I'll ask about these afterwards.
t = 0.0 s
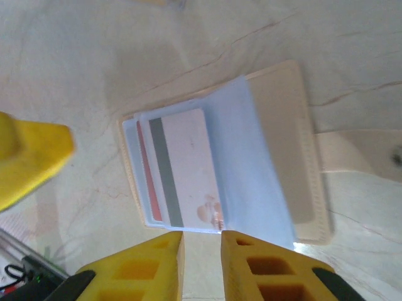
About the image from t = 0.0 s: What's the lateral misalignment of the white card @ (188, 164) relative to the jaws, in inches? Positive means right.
-0.4

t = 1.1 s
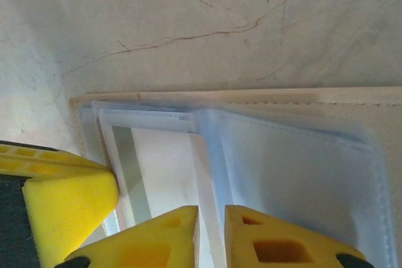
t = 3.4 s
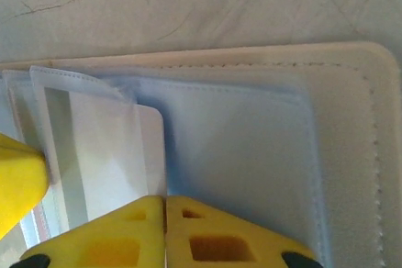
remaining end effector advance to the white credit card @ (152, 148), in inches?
0.4

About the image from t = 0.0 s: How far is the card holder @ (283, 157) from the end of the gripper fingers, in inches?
3.2

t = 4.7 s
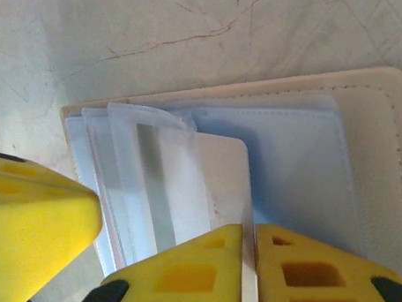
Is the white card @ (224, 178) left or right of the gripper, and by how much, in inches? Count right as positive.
-0.3

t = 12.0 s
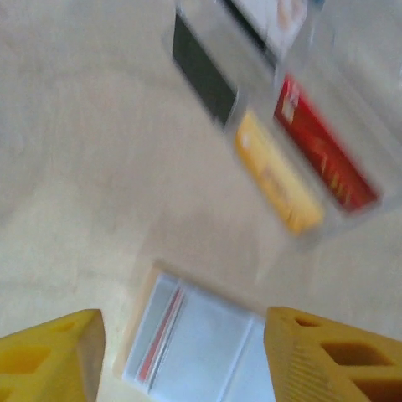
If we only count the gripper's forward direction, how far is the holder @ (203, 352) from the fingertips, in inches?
4.3

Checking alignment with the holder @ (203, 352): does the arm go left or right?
right

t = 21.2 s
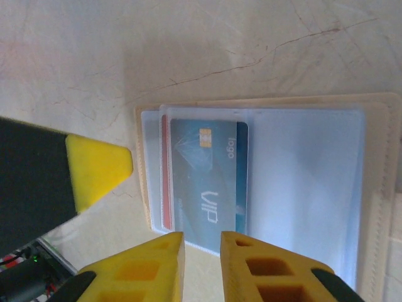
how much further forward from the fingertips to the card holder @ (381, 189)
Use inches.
0.8

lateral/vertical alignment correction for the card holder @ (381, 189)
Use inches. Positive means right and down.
+3.1, -0.4

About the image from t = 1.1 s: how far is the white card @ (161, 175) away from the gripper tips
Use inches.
1.5

